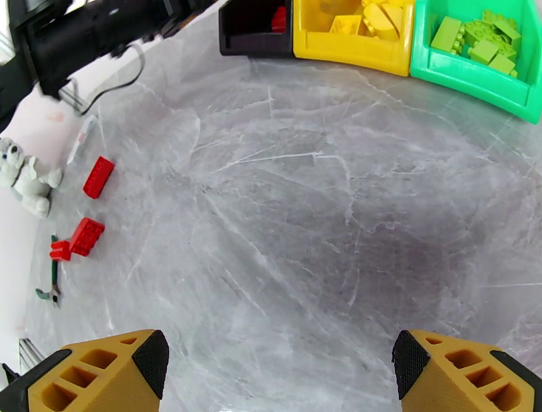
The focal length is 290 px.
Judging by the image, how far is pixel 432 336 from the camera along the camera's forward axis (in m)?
0.080

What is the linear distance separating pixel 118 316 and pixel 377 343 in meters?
0.275

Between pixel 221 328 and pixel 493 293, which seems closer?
pixel 493 293

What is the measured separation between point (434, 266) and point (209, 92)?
1.069ft

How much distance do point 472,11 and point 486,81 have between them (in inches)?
6.37

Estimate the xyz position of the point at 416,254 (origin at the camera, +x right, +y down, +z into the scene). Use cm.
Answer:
(9.4, 3.2, 17.7)

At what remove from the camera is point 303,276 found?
0.206 metres

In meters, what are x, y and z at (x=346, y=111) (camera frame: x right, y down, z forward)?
(0.062, -0.087, 0.244)

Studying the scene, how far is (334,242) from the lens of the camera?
0.676ft

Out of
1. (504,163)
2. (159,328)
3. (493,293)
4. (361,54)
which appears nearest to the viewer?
(493,293)

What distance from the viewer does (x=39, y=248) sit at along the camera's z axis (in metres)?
0.468

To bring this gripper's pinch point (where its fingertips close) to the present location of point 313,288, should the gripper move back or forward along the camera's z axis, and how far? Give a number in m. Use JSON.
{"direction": "forward", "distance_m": 0.110}

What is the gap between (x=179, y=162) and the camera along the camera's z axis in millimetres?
315

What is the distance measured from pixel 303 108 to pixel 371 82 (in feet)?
0.237

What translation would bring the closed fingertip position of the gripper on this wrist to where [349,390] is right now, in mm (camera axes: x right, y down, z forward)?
(46, 76, 70)

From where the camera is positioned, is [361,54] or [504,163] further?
[361,54]

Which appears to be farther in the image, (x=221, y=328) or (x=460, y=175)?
(x=221, y=328)

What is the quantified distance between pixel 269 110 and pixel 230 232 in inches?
5.20

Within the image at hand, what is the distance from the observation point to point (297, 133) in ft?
0.846

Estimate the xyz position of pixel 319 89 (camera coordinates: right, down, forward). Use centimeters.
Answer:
(4.1, -11.8, 26.7)

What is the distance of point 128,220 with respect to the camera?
1.056ft

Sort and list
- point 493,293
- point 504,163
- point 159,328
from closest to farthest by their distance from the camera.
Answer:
point 493,293 → point 504,163 → point 159,328

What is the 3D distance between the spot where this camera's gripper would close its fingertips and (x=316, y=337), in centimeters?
10.7

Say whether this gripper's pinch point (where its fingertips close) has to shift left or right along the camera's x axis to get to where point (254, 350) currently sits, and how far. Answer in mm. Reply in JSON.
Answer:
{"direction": "left", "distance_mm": 21}

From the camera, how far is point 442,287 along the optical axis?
0.528 feet

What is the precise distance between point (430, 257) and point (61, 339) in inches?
20.28

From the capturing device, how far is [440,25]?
0.198m
